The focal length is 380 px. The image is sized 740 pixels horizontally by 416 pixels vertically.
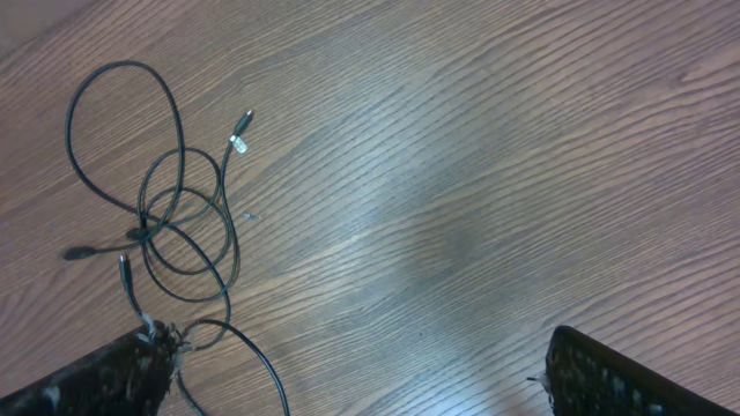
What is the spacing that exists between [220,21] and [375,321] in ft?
1.224

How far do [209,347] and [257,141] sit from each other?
0.240m

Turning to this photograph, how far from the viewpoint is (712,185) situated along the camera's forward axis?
0.368 meters

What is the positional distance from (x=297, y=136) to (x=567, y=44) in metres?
0.294

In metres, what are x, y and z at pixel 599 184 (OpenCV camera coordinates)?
(0.237, -0.022, 0.378)

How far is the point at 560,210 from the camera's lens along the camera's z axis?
0.383 metres

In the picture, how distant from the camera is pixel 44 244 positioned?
1.455 feet

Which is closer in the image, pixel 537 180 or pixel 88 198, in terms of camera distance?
pixel 537 180

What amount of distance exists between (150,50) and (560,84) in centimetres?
44.9

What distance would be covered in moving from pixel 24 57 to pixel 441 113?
19.32 inches

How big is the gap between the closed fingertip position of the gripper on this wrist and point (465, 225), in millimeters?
316

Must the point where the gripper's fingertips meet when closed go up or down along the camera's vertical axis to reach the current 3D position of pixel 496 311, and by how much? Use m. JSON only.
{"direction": "down", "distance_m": 0.076}

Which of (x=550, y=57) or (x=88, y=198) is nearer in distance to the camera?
(x=550, y=57)

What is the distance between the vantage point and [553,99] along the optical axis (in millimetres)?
381

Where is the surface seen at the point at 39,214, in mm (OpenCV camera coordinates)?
(-390, 10, 443)

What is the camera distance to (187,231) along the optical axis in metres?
0.424

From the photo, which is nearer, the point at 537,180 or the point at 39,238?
the point at 537,180

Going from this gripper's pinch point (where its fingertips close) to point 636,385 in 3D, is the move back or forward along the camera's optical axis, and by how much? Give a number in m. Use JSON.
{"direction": "back", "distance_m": 0.030}

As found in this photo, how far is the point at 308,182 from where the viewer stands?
409mm

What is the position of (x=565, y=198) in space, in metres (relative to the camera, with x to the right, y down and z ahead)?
(0.204, -0.008, 0.382)

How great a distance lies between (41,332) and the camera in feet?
1.465

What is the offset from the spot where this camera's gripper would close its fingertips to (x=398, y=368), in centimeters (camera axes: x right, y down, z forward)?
(3.4, 14.0, 31.0)

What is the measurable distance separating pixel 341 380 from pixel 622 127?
1.297 feet

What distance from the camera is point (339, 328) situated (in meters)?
0.410

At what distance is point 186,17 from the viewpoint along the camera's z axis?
1.373ft
